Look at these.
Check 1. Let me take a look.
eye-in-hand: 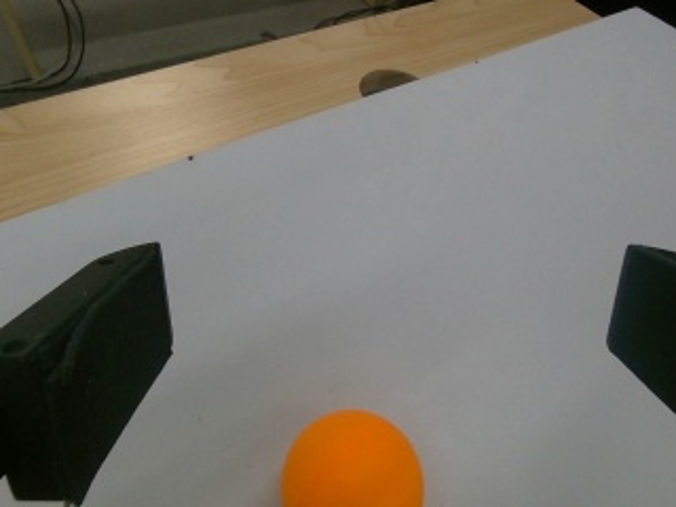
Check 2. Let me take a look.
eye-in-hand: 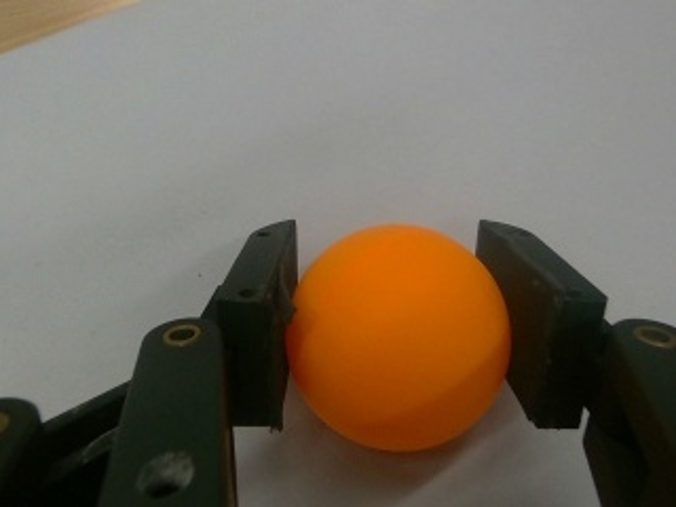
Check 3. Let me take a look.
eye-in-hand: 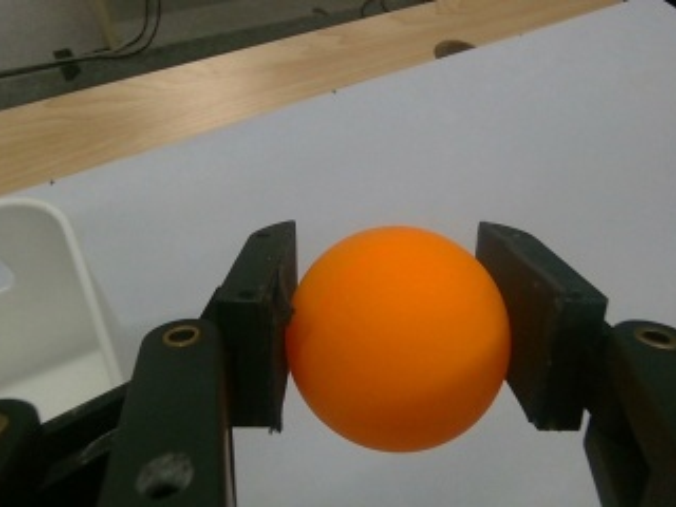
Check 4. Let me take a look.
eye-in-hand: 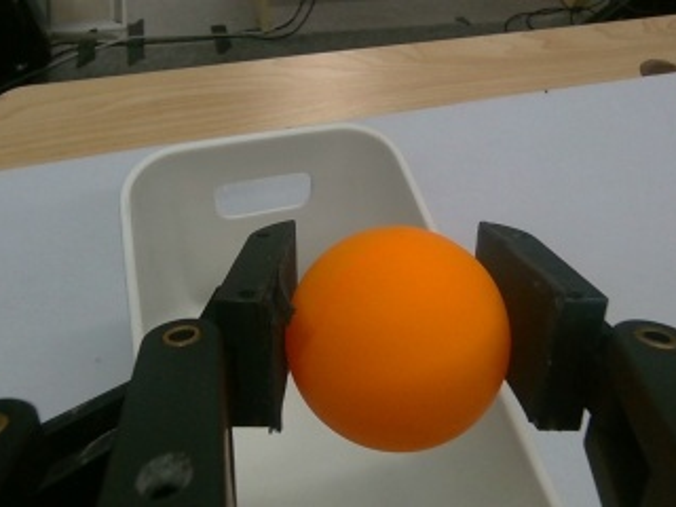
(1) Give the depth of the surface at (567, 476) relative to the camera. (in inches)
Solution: approximately 8.2 inches
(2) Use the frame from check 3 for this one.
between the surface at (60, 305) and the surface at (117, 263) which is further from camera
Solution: the surface at (117, 263)
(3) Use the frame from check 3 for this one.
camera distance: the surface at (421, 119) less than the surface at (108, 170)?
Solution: no
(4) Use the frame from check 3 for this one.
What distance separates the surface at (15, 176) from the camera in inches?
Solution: approximately 12.1 inches
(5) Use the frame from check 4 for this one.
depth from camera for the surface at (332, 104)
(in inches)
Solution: approximately 14.1 inches
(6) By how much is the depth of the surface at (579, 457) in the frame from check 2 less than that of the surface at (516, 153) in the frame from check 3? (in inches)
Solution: 9.4 inches
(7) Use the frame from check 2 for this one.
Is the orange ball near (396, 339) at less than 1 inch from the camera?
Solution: no
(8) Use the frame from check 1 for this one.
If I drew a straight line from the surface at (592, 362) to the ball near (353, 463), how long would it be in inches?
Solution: approximately 4.7 inches
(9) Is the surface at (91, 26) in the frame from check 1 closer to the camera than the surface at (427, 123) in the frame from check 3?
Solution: no
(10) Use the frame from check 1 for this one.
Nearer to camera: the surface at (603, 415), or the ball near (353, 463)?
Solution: the ball near (353, 463)
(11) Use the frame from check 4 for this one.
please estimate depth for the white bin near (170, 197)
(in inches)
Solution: approximately 7.0 inches
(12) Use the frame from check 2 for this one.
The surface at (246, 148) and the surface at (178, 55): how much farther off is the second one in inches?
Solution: approximately 0.8 inches
